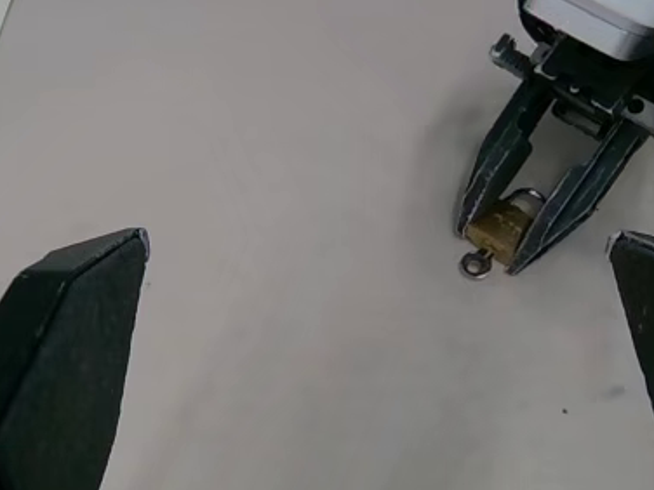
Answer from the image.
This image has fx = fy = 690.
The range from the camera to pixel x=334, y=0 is 44.6cm.
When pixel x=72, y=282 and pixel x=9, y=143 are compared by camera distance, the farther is pixel x=9, y=143.
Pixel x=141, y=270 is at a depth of 10.2cm.
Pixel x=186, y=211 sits 32.0cm from the camera.
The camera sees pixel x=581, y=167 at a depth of 27.4cm.
